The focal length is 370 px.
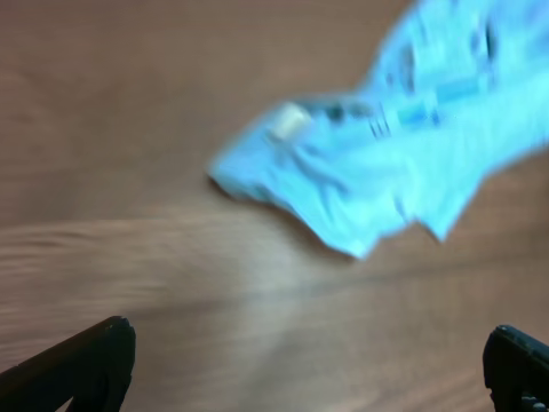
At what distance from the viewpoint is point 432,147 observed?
0.997 feet

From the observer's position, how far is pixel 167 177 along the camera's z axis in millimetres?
295

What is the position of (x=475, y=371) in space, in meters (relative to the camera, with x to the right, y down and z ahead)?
(0.165, 0.136, 0.288)

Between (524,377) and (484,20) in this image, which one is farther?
(484,20)

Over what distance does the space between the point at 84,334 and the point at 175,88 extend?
26.2 cm

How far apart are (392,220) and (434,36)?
198 millimetres

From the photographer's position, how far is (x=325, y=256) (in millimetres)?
295

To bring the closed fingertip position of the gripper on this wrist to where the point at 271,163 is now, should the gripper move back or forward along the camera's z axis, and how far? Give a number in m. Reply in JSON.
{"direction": "forward", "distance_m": 0.180}

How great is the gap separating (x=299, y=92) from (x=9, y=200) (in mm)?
233

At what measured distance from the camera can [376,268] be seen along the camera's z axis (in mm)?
298

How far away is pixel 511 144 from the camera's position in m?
0.34

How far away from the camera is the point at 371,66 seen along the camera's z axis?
13.41 inches

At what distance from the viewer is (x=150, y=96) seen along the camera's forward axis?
0.31 meters

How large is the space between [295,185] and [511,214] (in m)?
0.21

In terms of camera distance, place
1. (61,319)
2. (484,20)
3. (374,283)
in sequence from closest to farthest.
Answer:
(61,319), (374,283), (484,20)

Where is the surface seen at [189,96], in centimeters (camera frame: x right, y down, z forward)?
(-6.9, -8.9, 31.2)

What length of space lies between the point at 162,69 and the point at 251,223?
0.15m

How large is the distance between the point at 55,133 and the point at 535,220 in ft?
1.36

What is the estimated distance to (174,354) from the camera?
10.54 inches

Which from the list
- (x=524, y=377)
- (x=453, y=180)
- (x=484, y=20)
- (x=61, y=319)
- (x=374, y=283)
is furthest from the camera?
(x=484, y=20)

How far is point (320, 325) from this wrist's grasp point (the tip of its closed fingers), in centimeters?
19.9

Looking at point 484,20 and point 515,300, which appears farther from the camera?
point 484,20

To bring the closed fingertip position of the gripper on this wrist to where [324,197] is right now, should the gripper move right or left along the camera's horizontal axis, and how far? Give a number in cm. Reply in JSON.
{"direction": "right", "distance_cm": 2.8}

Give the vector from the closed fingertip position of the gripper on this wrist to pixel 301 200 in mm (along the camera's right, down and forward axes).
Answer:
(11, -38, 170)

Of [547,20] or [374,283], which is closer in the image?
[374,283]

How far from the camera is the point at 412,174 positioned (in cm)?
29.7

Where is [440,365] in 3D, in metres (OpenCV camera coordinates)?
(0.135, 0.129, 0.287)
